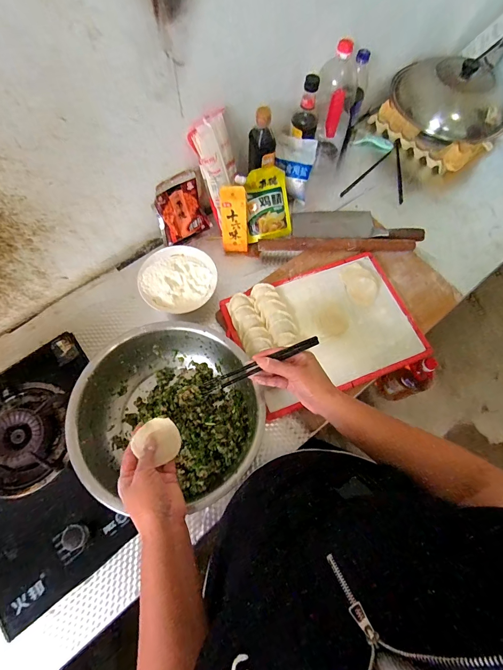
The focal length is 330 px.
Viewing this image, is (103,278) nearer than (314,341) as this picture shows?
No

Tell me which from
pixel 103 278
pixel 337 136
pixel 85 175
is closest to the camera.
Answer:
pixel 85 175

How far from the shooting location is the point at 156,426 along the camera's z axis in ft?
1.58

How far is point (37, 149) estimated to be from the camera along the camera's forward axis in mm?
498

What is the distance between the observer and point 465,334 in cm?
151.7

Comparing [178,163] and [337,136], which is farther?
[337,136]

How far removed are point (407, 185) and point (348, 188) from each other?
0.17 meters

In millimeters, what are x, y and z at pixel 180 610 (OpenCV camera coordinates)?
(-78, 300, 357)

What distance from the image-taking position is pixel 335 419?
18.74 inches

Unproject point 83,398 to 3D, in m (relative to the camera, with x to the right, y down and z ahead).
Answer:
(-0.301, 0.113, 0.587)

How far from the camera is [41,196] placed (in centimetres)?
55.8

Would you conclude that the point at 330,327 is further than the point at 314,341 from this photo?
Yes

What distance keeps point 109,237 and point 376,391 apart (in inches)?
47.16

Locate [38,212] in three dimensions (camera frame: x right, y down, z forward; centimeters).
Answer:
(-37.6, -21.7, 57.8)

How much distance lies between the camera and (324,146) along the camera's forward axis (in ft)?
2.92

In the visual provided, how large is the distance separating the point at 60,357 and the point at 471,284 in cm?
100.8

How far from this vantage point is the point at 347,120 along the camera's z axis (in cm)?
82.2

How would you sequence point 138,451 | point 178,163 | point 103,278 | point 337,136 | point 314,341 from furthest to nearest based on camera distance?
point 337,136
point 103,278
point 178,163
point 314,341
point 138,451

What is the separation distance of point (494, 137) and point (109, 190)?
1.03m

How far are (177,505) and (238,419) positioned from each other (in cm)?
22.6

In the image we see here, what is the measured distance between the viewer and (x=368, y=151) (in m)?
0.97

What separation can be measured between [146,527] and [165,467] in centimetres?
9.1

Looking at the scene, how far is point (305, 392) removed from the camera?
1.604ft
